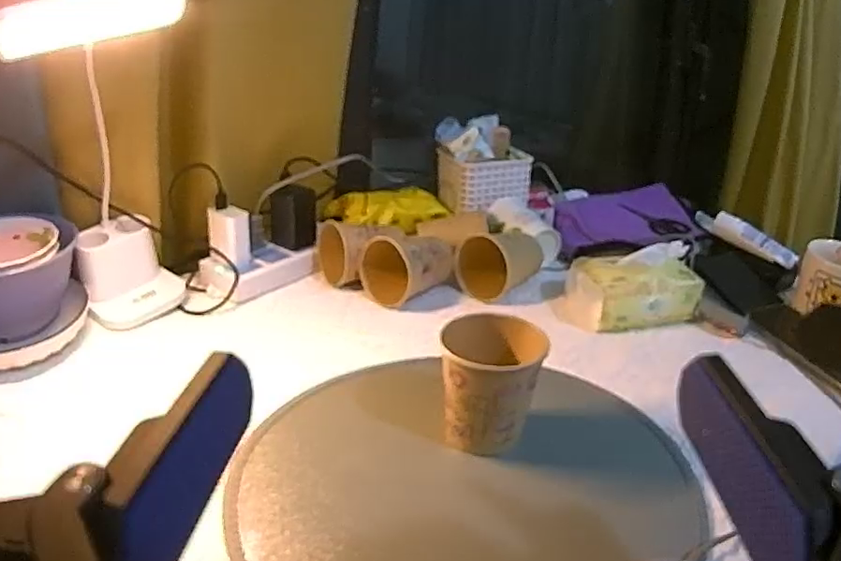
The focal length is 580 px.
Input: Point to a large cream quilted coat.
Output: This photo doesn't show any large cream quilted coat.
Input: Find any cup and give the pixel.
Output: (494,395)
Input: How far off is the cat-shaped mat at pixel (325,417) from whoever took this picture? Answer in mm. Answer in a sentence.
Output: I can't spot any cat-shaped mat.
